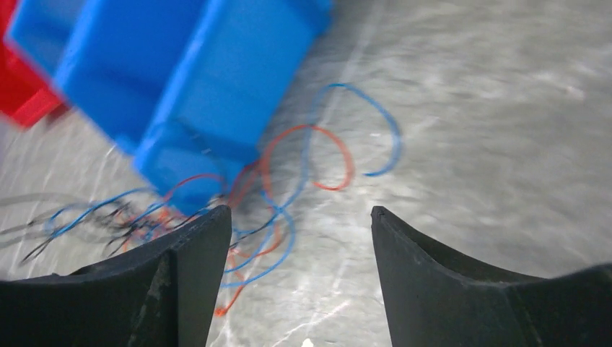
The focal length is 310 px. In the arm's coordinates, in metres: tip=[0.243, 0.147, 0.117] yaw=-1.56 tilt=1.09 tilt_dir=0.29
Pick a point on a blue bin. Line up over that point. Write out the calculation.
Blue bin: at (253, 36)
Spot straight below the gripper: (372, 214)
Offset right in the picture ≈ -0.061 m
Offset up in the picture ≈ 0.128 m
Picture right, in the arm's axes = (cos(yaw), sin(yaw)) = (cos(-1.56), sin(-1.56)) = (0.011, -1.000)
Picture up, in the arm's axes = (-sin(yaw), cos(yaw)) = (1.000, 0.011)
Move = offset right * picture right + offset up * picture up = -0.061 * (0.011, -1.000) + 0.128 * (1.000, 0.011) = (0.127, 0.062) m
New position = tip + move = (0.243, 0.147) + (0.127, 0.062) = (0.370, 0.209) m
Length of the move = sqrt(0.127^2 + 0.062^2) = 0.141 m
Already lined up (within 0.02 m)? 0.141 >= 0.02, so no
